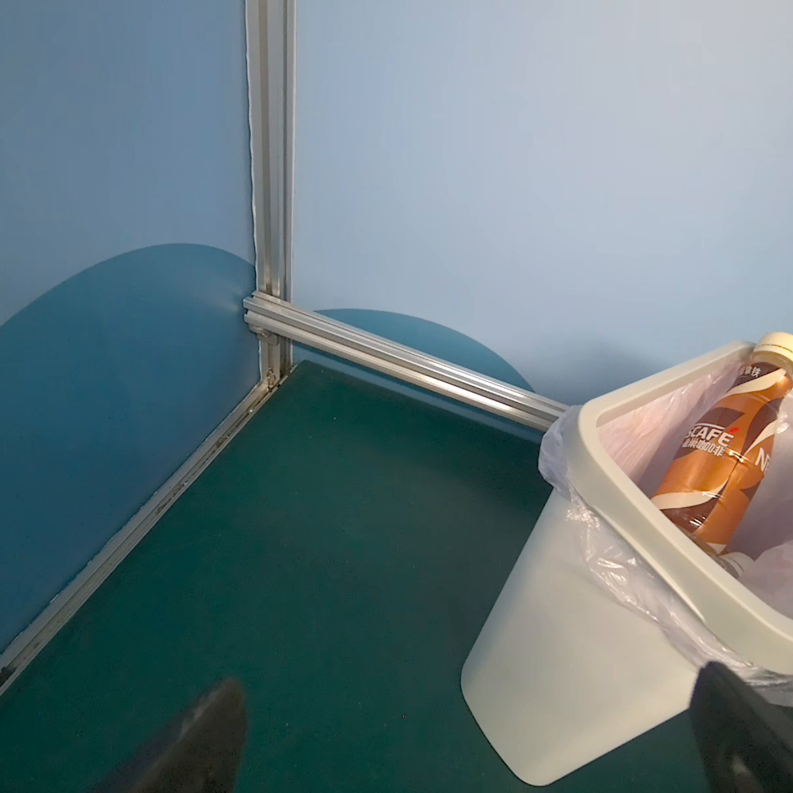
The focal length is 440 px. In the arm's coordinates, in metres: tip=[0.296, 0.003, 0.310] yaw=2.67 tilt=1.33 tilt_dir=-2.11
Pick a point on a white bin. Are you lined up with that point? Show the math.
White bin: at (572, 675)
Going straight down, the gripper lands: below the picture
Gap right in the picture ≈ 0.111 m
Gap up in the picture ≈ 0.069 m
Picture right, in the arm's axes = (cos(yaw), sin(yaw)) = (cos(2.67), sin(2.67)) = (-0.891, 0.454)
Picture up, in the arm's axes = (-sin(yaw), cos(yaw)) = (-0.454, -0.891)
Move = gap right · picture right + gap up · picture up = 0.111 · (-0.891, 0.454) + 0.069 · (-0.454, -0.891) = (-0.130, -0.011) m
New position = tip + move = (0.296, 0.003) + (-0.130, -0.011) = (0.166, -0.008) m
Length of the move = √((-0.130)² + (-0.011)²) = 0.130 m
Lined up (within 0.02 m)? 0.130 ≥ 0.02, so no
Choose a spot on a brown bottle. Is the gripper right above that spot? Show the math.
Brown bottle: at (717, 469)
Going straight down, the gripper lands: below the picture
Gap right in the picture ≈ 0.204 m
Gap up in the picture ≈ 0.172 m
Picture right, in the arm's axes = (cos(yaw), sin(yaw)) = (cos(2.67), sin(2.67)) = (-0.891, 0.454)
Picture up, in the arm's axes = (-sin(yaw), cos(yaw)) = (-0.454, -0.891)
Move = gap right · picture right + gap up · picture up = 0.204 · (-0.891, 0.454) + 0.172 · (-0.454, -0.891) = (-0.260, -0.061) m
New position = tip + move = (0.296, 0.003) + (-0.260, -0.061) = (0.036, -0.058) m
Length of the move = √((-0.260)² + (-0.061)²) = 0.267 m
Lined up (within 0.02 m)? 0.267 ≥ 0.02, so no
